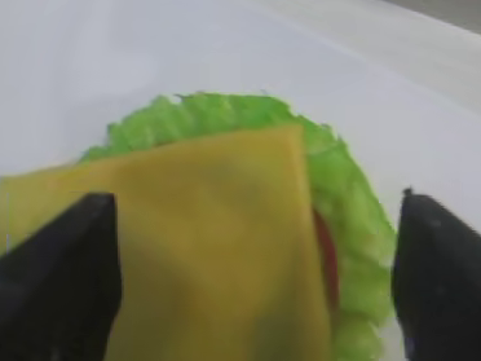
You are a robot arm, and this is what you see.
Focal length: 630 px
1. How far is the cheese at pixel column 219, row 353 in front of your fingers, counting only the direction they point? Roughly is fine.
2 centimeters
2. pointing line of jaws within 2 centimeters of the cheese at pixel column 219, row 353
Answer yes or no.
no
